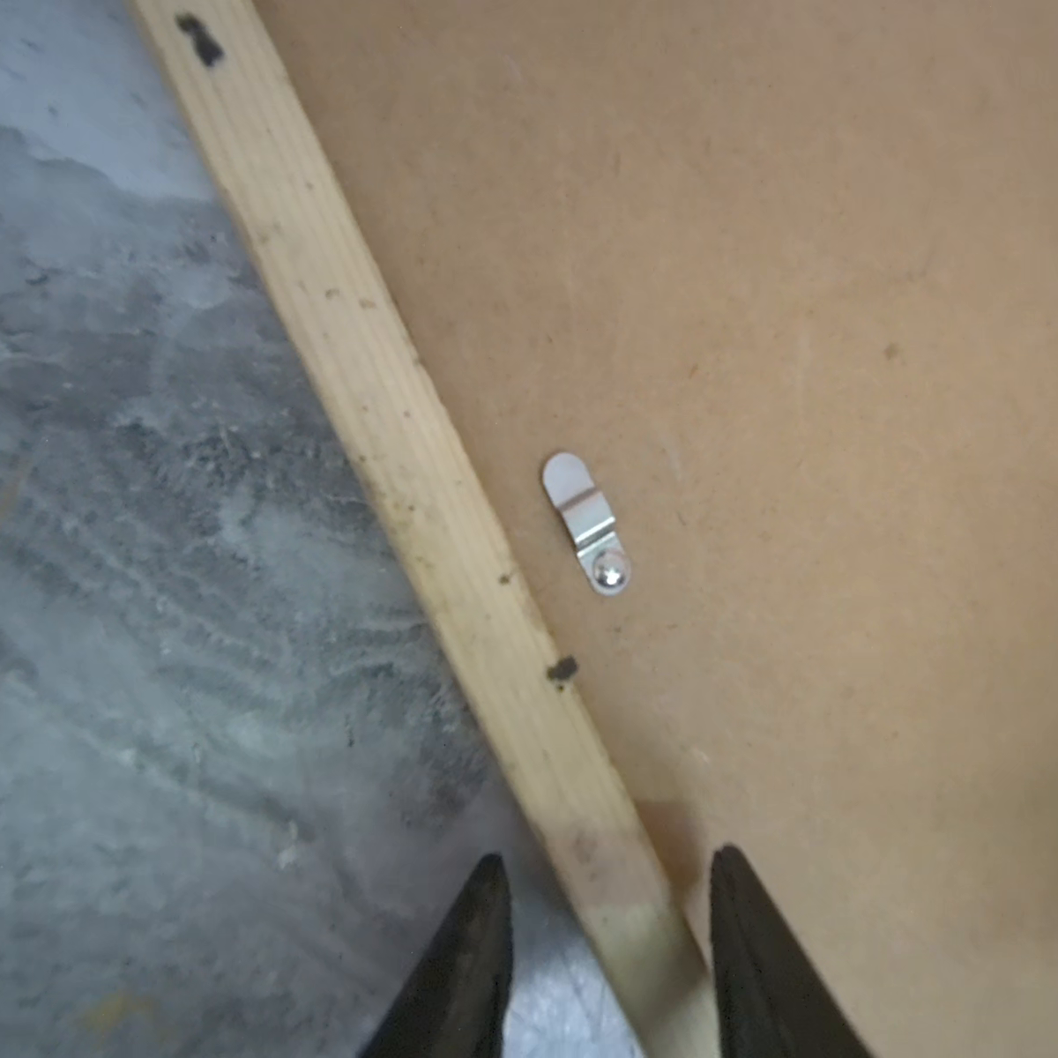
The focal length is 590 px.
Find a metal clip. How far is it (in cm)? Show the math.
Location: (591, 525)
Endpoints: (556, 454), (621, 591)
Span in the image = √((621 − 556)² + (591 − 454)²) = 152 px
Real span ≈ 2.4 cm
Distance = focal length × real span ÷ span in the image = 590 × 2.4 ÷ 152 = 9.3 cm
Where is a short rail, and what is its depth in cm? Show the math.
Location: (367, 368)
Endpoints: (392, 544), (487, 498)
Span in the image = √((487 − 392)² + (544 − 498)²) = 106 px
Real span ≈ 1.4 cm
Distance = focal length × real span ÷ span in the image = 590 × 1.4 ÷ 106 = 7.8 cm
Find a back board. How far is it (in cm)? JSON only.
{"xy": [970, 368], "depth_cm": 12.8}
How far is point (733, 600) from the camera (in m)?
0.109
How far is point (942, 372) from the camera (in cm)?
12.6
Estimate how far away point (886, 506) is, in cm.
12.0
